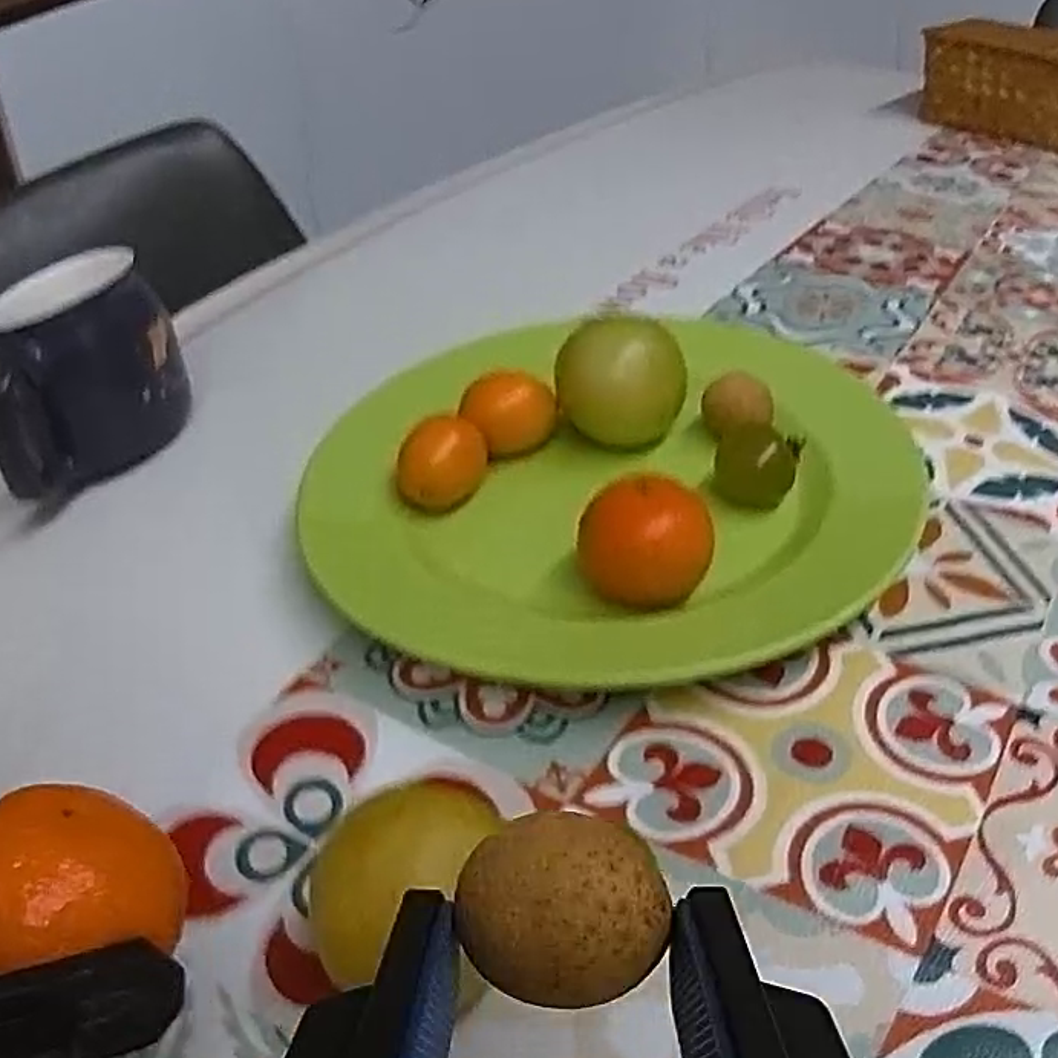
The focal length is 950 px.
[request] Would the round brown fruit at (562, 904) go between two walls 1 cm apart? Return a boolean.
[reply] False
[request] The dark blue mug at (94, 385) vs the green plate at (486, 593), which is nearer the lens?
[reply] The green plate.
